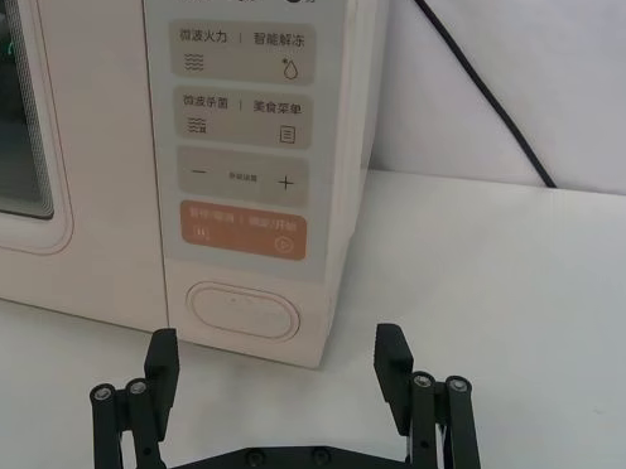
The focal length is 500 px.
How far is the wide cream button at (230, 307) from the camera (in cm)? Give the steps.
Actual size ≈ 5.8 cm
Endpoints: (187, 299), (299, 322)
Apparent size = √((299 - 187)² + (322 - 299)²) = 114 px
Distance = focal length · actual size / apparent size = 500 · 5.8 / 114 = 25.4 cm
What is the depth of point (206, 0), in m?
0.188
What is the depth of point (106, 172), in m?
0.235
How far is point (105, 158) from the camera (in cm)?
23.2
